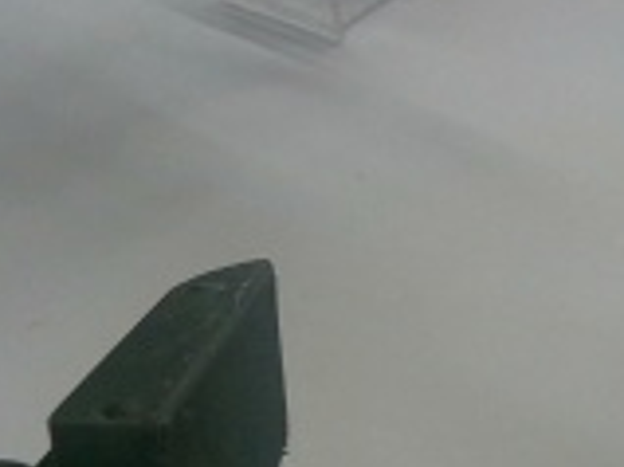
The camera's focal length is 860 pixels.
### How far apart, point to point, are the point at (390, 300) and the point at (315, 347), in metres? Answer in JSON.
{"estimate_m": 0.026}

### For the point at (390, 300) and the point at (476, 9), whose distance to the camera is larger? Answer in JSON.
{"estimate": "point at (476, 9)"}

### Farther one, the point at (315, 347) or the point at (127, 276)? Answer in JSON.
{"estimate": "point at (127, 276)"}

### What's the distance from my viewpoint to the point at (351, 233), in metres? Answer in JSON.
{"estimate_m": 0.279}

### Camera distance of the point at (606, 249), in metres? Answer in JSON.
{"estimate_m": 0.247}

